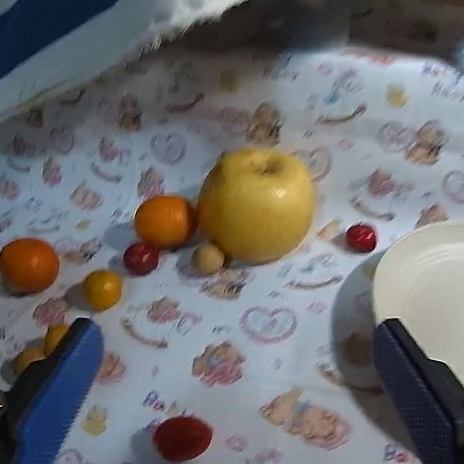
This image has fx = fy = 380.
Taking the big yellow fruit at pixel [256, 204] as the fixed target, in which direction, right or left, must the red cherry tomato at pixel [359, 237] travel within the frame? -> left
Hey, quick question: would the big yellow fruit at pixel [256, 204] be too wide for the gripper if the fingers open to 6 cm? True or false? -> true
